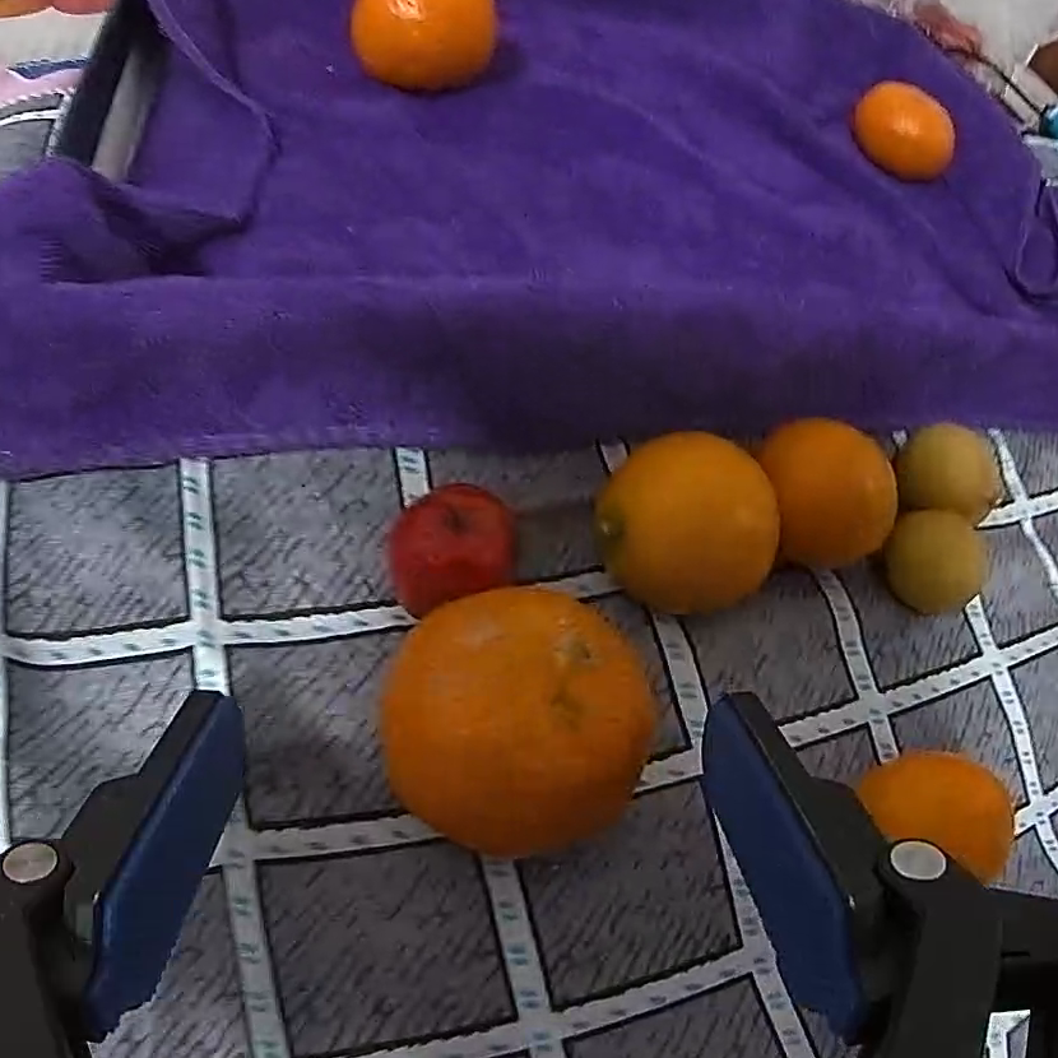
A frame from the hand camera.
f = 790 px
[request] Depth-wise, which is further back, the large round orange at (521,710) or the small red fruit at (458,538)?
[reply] small red fruit
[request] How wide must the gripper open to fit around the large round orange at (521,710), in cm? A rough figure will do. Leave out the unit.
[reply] 4
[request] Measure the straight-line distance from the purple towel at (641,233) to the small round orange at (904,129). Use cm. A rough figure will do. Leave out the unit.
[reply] 13
